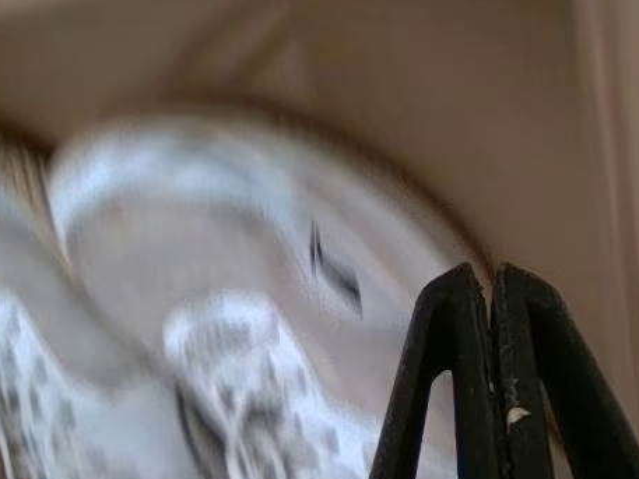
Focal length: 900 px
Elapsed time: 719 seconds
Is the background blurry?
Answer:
Yes, it's quite blurry.
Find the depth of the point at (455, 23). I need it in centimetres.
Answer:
23.9
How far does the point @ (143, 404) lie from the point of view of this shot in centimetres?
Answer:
30.3
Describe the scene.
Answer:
A dark two-fingered gripper reaches in from the lower right with its tips close together. Behind it are blurred, pale, rounded shapes with some dark-speckled white areas, against a brown surface.
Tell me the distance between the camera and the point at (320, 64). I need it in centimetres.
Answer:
26.4
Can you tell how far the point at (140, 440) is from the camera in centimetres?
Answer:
30.3
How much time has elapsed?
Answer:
719 seconds
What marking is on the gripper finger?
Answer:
There is a small pale chip or scuff on the dark finger.
